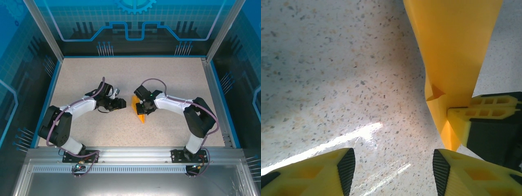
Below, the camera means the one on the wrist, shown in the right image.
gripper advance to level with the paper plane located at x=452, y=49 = 0.070 meters
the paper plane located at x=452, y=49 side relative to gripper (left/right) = right
